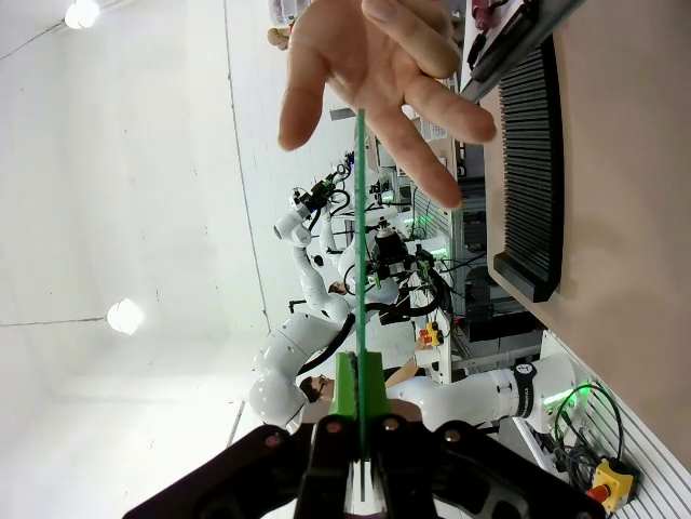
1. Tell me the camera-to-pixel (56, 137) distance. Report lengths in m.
4.34 m
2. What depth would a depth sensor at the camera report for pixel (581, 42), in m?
0.38 m
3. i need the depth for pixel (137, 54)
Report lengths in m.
4.31 m
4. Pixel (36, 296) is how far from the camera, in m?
4.16 m
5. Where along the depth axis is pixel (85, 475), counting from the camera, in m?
2.84 m
